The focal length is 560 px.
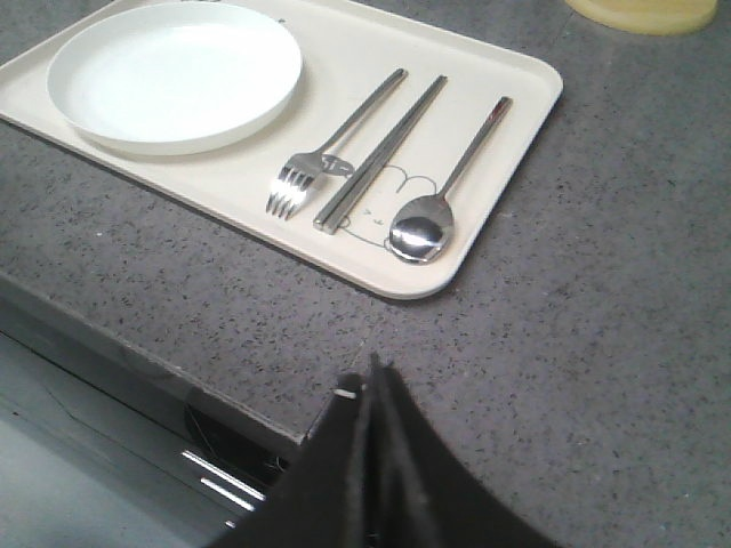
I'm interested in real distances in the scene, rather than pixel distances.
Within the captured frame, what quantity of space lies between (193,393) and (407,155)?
0.212 meters

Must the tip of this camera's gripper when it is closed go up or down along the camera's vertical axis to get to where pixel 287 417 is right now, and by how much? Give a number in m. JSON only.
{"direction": "down", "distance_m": 0.045}

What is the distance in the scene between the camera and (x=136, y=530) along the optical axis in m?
0.970

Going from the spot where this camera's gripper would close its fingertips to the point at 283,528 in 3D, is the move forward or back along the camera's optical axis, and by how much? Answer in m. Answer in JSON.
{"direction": "back", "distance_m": 0.052}

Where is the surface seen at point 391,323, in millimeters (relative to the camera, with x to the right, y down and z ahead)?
(16, 35, 311)

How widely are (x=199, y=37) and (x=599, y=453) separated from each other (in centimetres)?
42.7

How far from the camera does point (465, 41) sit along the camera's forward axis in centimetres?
47.0

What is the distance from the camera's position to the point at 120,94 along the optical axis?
425mm

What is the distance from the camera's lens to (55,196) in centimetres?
36.2

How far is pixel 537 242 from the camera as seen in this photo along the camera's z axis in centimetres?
35.0

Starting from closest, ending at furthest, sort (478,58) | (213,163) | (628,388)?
(628,388) < (213,163) < (478,58)

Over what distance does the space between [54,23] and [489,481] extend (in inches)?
19.70

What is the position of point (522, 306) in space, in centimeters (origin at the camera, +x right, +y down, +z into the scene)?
(9.1, 2.6, 32.0)

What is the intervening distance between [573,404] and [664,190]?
183 mm

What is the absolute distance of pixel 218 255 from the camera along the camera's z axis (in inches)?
13.27

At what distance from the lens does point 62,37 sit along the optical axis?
0.463 meters

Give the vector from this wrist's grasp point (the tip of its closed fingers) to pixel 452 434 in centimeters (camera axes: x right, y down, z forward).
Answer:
(4.1, 5.2, 15.6)

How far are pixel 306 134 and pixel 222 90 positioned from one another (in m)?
0.080

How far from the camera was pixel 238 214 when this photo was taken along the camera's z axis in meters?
0.351

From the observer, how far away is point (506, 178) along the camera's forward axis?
1.207ft

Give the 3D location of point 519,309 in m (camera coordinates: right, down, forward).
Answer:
(0.089, 0.028, 0.318)

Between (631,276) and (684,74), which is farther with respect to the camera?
(684,74)

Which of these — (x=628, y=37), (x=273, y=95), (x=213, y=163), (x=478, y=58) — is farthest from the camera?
(x=628, y=37)

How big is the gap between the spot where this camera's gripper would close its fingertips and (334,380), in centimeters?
17.6

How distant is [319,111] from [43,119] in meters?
0.196

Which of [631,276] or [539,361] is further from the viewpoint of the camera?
[631,276]
